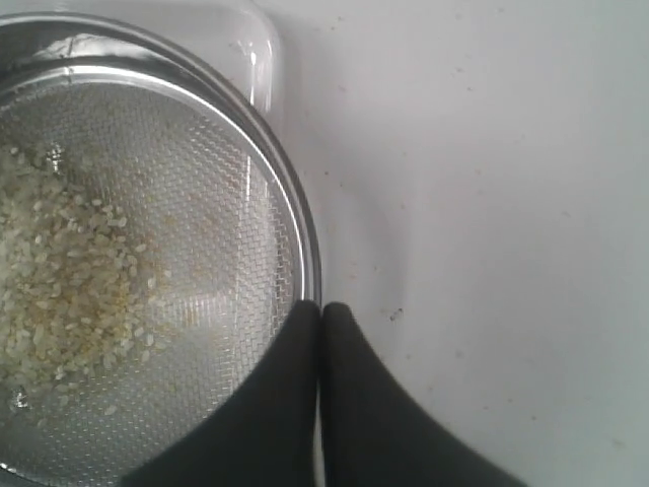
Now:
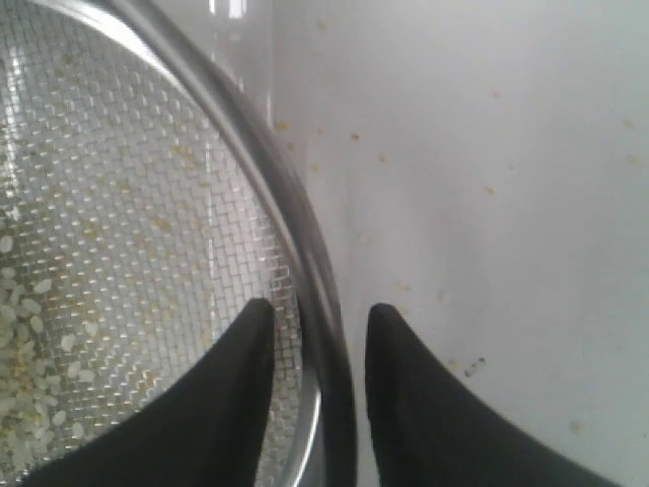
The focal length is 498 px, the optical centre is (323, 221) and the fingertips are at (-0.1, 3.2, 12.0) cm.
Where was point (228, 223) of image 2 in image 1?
[249, 218]
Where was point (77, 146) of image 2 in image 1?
[166, 169]
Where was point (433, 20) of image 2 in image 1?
[370, 113]
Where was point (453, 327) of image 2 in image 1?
[383, 288]
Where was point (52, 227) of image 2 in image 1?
[144, 217]
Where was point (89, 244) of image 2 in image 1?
[165, 227]
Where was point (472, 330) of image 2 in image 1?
[394, 291]
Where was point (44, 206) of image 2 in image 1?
[141, 205]
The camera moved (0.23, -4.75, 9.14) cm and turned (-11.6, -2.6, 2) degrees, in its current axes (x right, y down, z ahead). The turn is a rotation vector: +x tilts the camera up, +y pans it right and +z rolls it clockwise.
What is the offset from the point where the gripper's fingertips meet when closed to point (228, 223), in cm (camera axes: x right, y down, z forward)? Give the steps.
Match in image 1: (249, 218)
Lens distortion: small
Corrected for the turn = (249, 218) rotated by (11.6, 2.6, -2) degrees = (269, 118)
Parallax in y = 118 - 223 = -105 px
Pixels from centre = 118 - 221 = -103 px
Depth = (focal length * move down - pixels from centre * move ahead) / parallax = (498 * (-4.75) - (-103) * 9.14) / (-105) = (-2365.5 - (-941.42)) / (-105) = -1424.08 / (-105) = 13.6 cm
Right of the camera = (x - centre x) * depth / focal length = (228 - 323) * 13.6 / 498 = -2.6 cm
Down from the camera = (y - centre y) * depth / focal length = (223 - 221) * 13.6 / 498 = 0.1 cm
From the fingertips = (right, down, depth) - fingertips = (-2.6, 0.1, 13.6) - (-0.1, 3.2, 12.0) = (-2.5, -3.1, 1.6) cm
Would the fingertips close on that exact spot? no
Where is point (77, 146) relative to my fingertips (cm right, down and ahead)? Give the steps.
Match in image 1: (166, 169)
Lens distortion: small
Corrected for the turn = (166, 169) rotated by (11.6, 2.6, -2) degrees = (181, 70)
Parallax in x = 181 - 77 = 104 px
Pixels from centre = 181 - 323 = -142 px
Depth = (focal length * move right - pixels from centre * move ahead) / parallax = (498 * 0.23 - (-142) * 9.14) / 104 = (114.54 - (-1297.88)) / 104 = 1412.42 / 104 = 13.6 cm
Right of the camera = (x - centre x) * depth / focal length = (77 - 323) * 13.6 / 498 = -6.7 cm
Down from the camera = (y - centre y) * depth / focal length = (146 - 221) * 13.6 / 498 = -2.0 cm
From the fingertips = (right, down, depth) - fingertips = (-6.7, -2.0, 13.6) - (-0.1, 3.2, 12.0) = (-6.6, -5.2, 1.6) cm
Would the fingertips close on that exact spot? no
